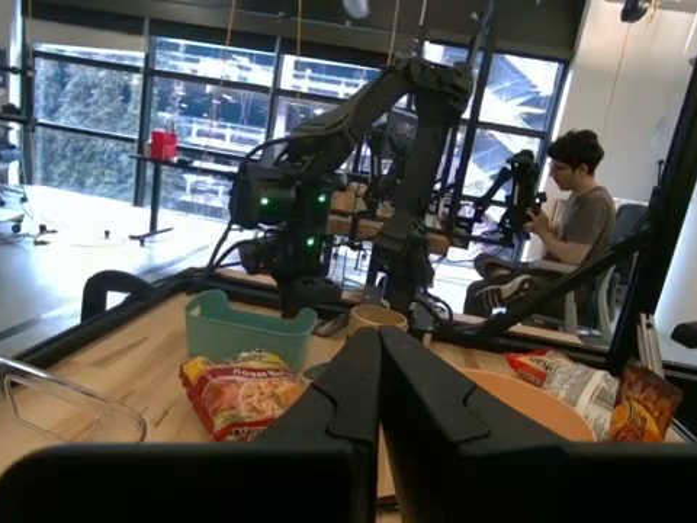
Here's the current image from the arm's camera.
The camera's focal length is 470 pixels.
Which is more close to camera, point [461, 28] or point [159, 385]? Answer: point [159, 385]
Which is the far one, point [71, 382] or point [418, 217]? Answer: point [418, 217]
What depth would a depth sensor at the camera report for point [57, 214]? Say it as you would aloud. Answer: four hundred forty-seven centimetres
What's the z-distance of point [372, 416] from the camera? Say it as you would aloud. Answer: seven centimetres
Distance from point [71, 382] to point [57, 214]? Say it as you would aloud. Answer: four hundred seventy-nine centimetres
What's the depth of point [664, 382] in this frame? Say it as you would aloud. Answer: forty centimetres
